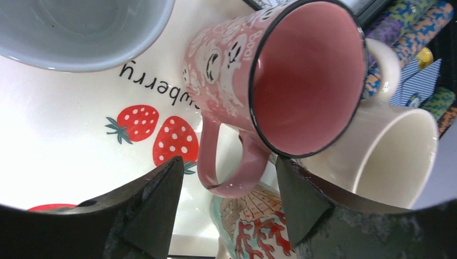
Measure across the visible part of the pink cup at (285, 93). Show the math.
True size: about 11.4 cm
Edges: (203, 116), (366, 71)
Size in the image = sqrt((366 - 203)^2 + (116 - 71)^2) = 169 px
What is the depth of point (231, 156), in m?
0.26
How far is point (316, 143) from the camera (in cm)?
14.6
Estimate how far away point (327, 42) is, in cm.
14.5
